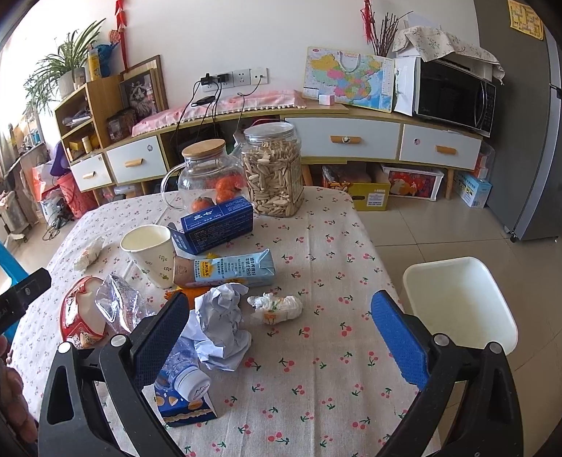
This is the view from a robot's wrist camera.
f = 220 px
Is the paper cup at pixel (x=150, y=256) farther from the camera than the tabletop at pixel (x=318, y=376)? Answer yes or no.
yes
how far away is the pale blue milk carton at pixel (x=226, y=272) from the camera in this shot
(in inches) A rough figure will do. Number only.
9
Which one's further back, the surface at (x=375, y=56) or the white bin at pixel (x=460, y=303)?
surface at (x=375, y=56)
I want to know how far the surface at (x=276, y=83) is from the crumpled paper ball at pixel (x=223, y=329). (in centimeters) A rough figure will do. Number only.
109
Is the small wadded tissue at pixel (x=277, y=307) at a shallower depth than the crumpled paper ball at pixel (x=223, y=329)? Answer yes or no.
no
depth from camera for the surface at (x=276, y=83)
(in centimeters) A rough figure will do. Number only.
93
